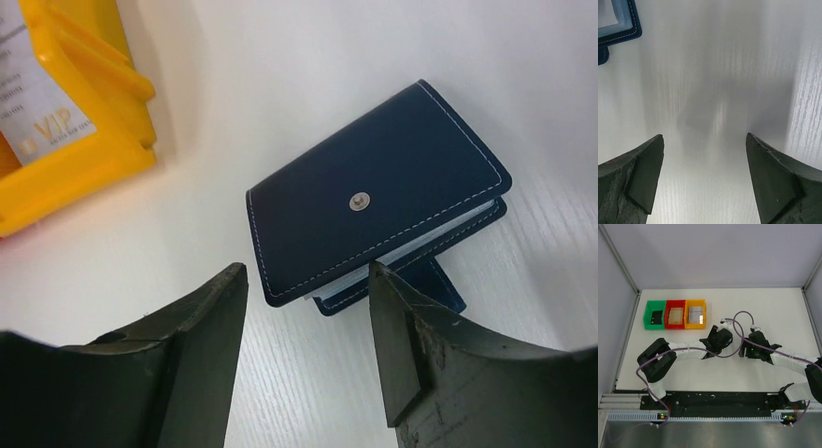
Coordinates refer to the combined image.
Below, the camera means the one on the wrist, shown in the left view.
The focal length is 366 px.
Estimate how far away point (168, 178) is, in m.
0.223
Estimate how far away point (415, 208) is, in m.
0.139
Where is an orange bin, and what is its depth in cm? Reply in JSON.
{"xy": [65, 168], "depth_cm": 19.6}
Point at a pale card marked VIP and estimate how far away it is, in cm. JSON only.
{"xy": [47, 131], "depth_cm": 22.4}
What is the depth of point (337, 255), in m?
0.147
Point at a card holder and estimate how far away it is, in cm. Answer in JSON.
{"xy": [379, 191], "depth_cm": 15.0}
